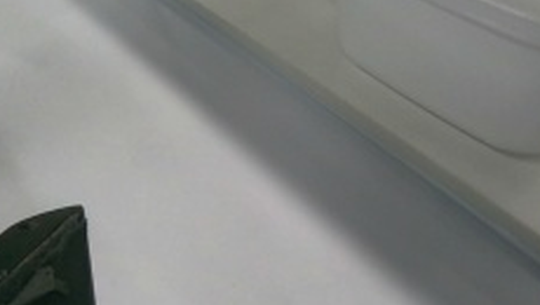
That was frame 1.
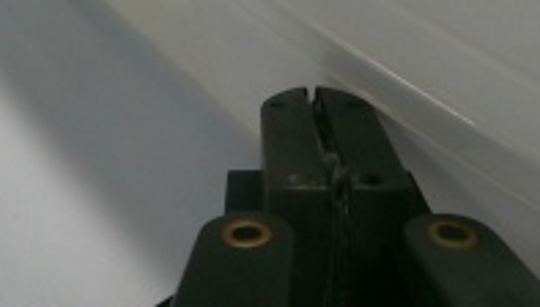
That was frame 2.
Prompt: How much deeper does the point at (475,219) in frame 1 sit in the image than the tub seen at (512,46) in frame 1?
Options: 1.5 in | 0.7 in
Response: 1.5 in

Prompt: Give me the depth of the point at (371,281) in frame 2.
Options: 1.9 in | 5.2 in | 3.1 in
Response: 3.1 in

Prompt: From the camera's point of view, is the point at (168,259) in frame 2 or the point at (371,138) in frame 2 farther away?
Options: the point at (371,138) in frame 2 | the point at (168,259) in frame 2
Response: the point at (168,259) in frame 2

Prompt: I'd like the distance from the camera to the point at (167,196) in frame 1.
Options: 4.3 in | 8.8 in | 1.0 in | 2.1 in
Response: 8.8 in

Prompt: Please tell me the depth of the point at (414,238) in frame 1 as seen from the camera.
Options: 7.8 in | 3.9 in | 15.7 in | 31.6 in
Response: 7.8 in

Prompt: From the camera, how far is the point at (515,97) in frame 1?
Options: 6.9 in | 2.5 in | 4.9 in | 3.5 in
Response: 6.9 in

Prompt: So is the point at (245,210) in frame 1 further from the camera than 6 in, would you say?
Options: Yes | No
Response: Yes

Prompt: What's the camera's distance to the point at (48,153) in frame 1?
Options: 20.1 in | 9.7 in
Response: 9.7 in

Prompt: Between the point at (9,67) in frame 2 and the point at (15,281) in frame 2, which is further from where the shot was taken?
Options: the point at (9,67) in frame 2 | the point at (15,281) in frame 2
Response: the point at (9,67) in frame 2

